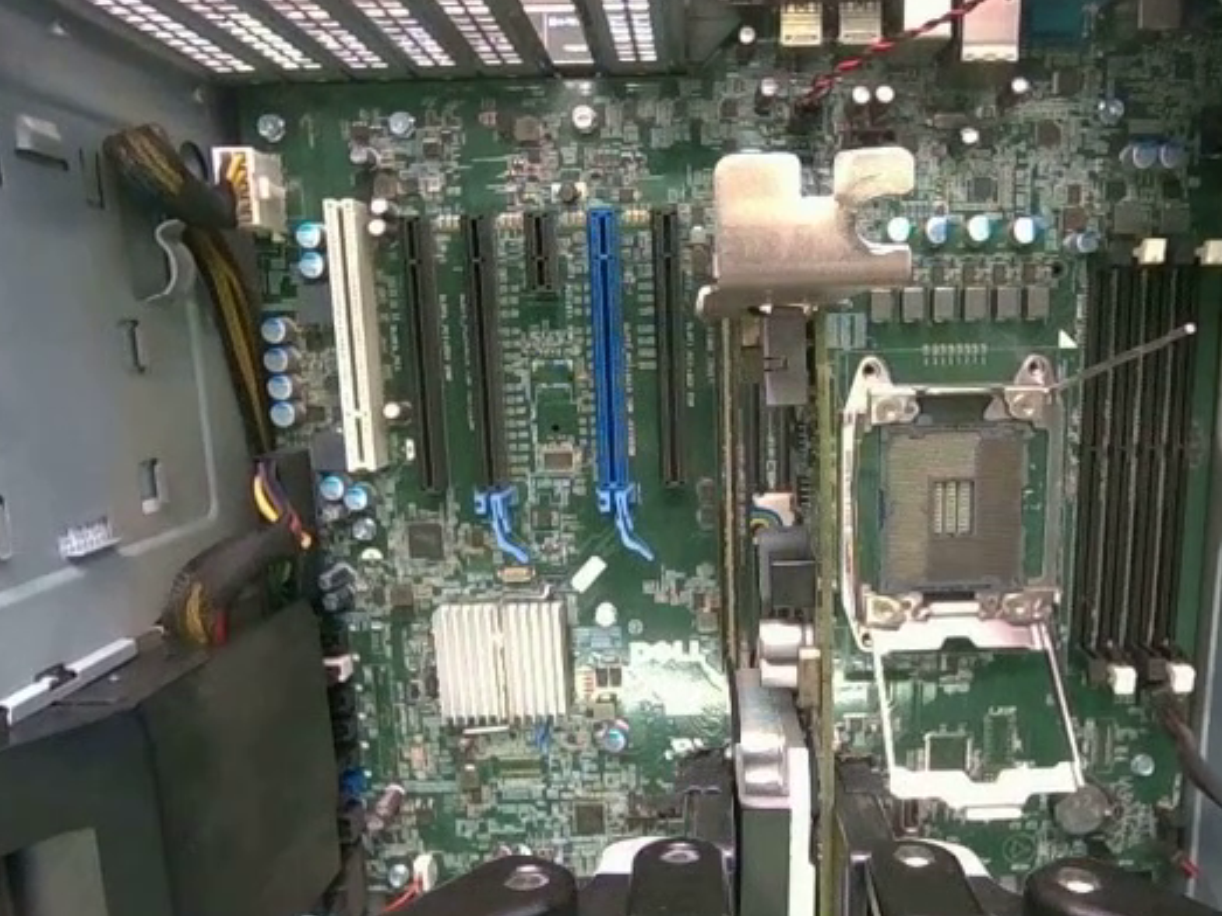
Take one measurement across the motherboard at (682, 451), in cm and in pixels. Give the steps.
Actual size: about 30.6 cm
Endpoints: (316, 468), (1210, 427)
Size in the image = sqrt((1210 - 316)^2 + (468 - 427)^2) = 895 px
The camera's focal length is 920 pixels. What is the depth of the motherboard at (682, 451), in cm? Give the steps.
Distance = focal length * actual size / size in the image = 920 * 30.6 / 895 = 31.5 cm
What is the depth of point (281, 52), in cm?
26.1
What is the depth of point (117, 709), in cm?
20.7
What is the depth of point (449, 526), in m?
0.32
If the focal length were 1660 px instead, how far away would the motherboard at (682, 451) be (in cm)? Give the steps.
Distance = focal length * actual size / size in the image = 1660 * 30.6 / 895 = 56.8 cm
